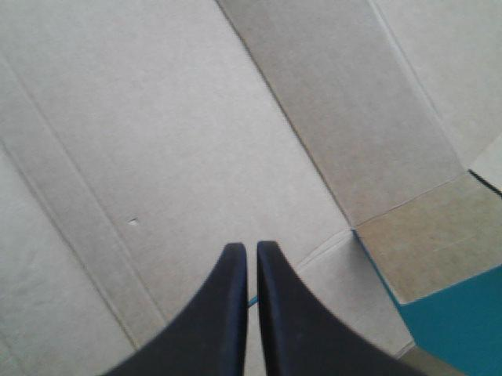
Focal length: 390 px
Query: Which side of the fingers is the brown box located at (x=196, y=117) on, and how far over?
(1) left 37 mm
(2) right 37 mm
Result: (1)
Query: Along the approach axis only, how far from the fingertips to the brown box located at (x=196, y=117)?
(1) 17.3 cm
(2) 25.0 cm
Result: (1)
